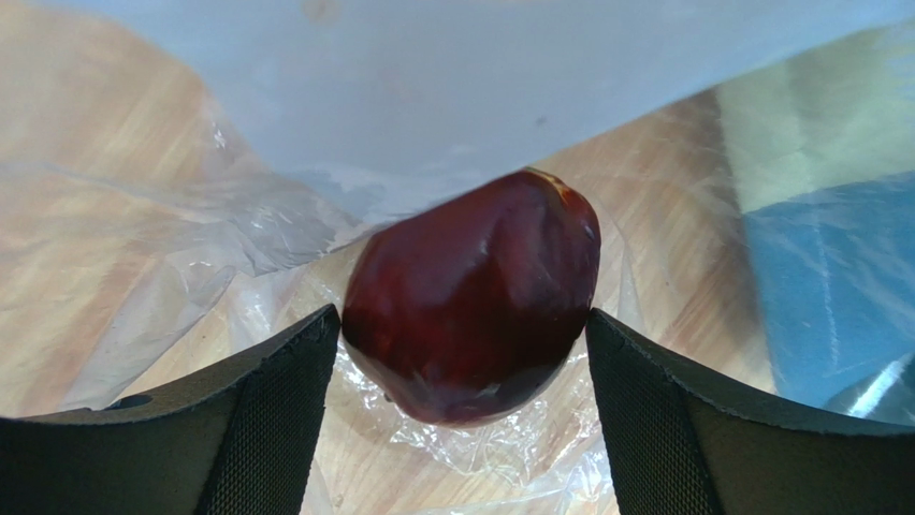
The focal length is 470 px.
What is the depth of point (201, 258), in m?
0.18
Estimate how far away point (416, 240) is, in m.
0.13
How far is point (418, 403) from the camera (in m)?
0.14
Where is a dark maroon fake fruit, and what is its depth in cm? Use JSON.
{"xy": [475, 278], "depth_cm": 12.8}
